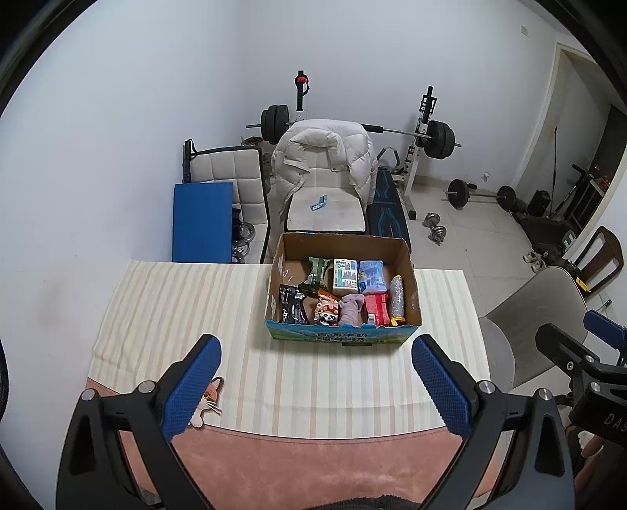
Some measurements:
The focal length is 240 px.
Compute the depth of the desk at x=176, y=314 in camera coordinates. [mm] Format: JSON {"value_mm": 591}
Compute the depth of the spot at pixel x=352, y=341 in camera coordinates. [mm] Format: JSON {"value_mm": 538}
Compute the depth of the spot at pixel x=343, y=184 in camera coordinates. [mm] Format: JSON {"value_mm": 1400}
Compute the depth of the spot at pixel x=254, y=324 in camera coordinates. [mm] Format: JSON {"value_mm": 586}
